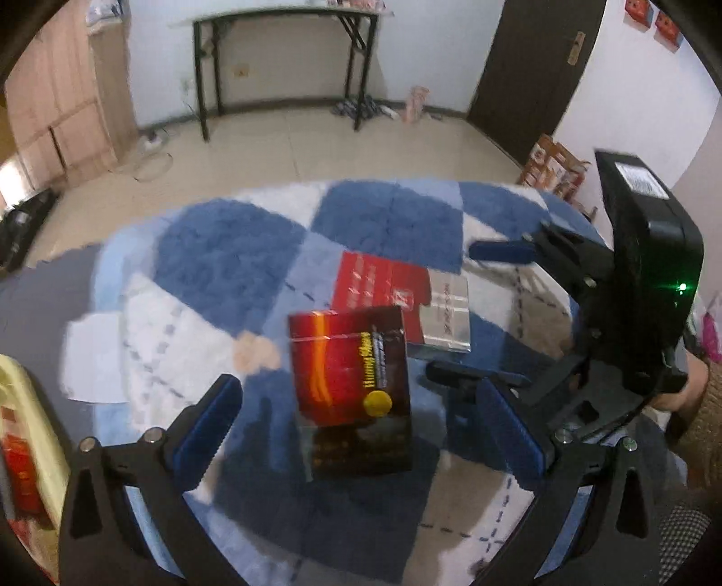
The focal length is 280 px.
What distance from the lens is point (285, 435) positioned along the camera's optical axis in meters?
0.14

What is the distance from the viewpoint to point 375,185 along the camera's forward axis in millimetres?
249

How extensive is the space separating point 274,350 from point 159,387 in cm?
8.3

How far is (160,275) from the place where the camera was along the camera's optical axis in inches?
6.47

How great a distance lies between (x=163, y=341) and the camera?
0.14 metres

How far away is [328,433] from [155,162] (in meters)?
1.71

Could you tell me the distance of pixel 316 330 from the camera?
0.435 feet

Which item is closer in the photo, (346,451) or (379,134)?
(346,451)

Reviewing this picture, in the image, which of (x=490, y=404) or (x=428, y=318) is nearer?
(x=490, y=404)

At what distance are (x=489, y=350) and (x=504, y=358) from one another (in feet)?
0.05

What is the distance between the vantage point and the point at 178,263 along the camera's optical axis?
0.17 metres

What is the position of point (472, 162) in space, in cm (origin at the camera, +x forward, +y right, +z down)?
(157.6, 76.2, -91.8)

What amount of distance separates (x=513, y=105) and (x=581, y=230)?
2106 mm

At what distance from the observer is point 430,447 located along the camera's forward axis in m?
0.14

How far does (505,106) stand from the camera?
158.9 centimetres

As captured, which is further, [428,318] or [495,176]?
[495,176]

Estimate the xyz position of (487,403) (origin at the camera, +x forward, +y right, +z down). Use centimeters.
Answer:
(9.6, 5.1, 4.1)

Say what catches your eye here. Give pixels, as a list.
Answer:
- dark red box (351, 374)
